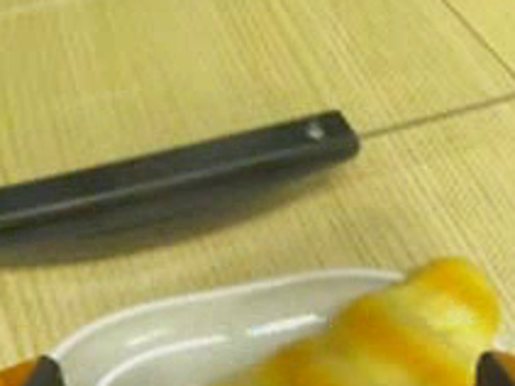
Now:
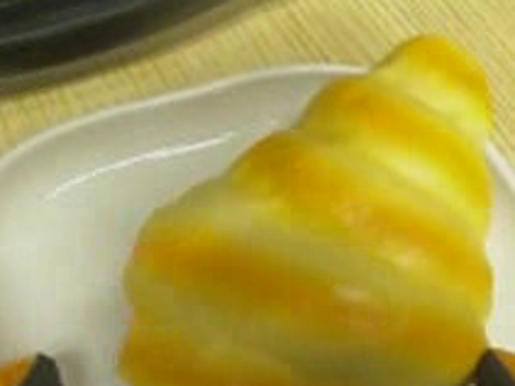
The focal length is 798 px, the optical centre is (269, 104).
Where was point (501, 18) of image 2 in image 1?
out of view
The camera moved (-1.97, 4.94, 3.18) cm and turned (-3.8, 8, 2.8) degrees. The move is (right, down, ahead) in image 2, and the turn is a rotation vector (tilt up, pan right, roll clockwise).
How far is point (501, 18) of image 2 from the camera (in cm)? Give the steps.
Match in image 1: out of view, so can't triangulate
Estimated depth: about 25.0 cm
